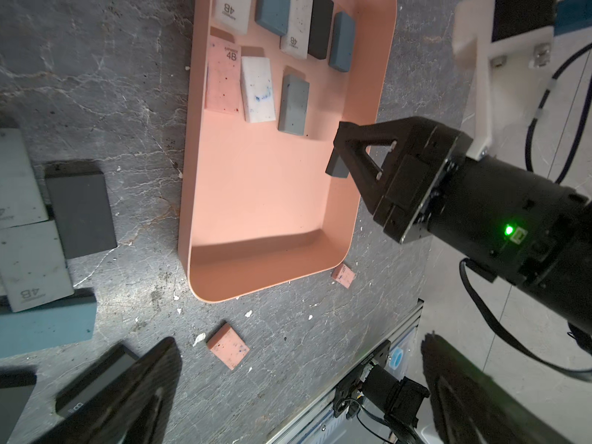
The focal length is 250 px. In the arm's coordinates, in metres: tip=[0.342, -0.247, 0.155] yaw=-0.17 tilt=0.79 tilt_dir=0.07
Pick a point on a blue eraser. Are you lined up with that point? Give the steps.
Blue eraser: at (277, 16)
Where the gripper would land, going straight down: (183, 250)
Gap right in the image ≈ 0.089 m
Gap up in the image ≈ 0.155 m
Image right, in the arm's axes = (cos(yaw), sin(yaw)) = (cos(-0.17), sin(-0.17)) = (0.986, -0.169)
Image up, in the arm's axes = (-sin(yaw), cos(yaw)) = (0.169, 0.986)
Move = gap right × image right + gap up × image up = 0.089 × (0.986, -0.169) + 0.155 × (0.169, 0.986) = (0.114, 0.138) m
New position = tip + move = (0.342, -0.247) + (0.114, 0.138) = (0.456, -0.109) m
Distance to move = √(0.114² + 0.138²) = 0.179 m
Lined up (within 0.02 m)? 0.179 ≥ 0.02, so no
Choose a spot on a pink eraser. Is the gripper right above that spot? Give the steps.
Pink eraser: at (222, 99)
Where the gripper would land, going straight down: (183, 250)
Gap right in the image ≈ 0.040 m
Gap up in the image ≈ 0.096 m
Image right, in the arm's axes = (cos(yaw), sin(yaw)) = (cos(-0.17), sin(-0.17)) = (0.986, -0.169)
Image up, in the arm's axes = (-sin(yaw), cos(yaw)) = (0.169, 0.986)
Move = gap right × image right + gap up × image up = 0.040 × (0.986, -0.169) + 0.096 × (0.169, 0.986) = (0.056, 0.088) m
New position = tip + move = (0.342, -0.247) + (0.056, 0.088) = (0.398, -0.159) m
Distance to move = √(0.056² + 0.088²) = 0.104 m
Lined up (within 0.02 m)? 0.104 ≥ 0.02, so no
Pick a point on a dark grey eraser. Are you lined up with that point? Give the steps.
Dark grey eraser: at (294, 88)
Where the gripper would land, going straight down: (183, 250)
Gap right in the image ≈ 0.104 m
Gap up in the image ≈ 0.108 m
Image right, in the arm's axes = (cos(yaw), sin(yaw)) = (cos(-0.17), sin(-0.17)) = (0.986, -0.169)
Image up, in the arm's axes = (-sin(yaw), cos(yaw)) = (0.169, 0.986)
Move = gap right × image right + gap up × image up = 0.104 × (0.986, -0.169) + 0.108 × (0.169, 0.986) = (0.121, 0.089) m
New position = tip + move = (0.342, -0.247) + (0.121, 0.089) = (0.463, -0.158) m
Distance to move = √(0.121² + 0.089²) = 0.150 m
Lined up (within 0.02 m)? 0.150 ≥ 0.02, so no
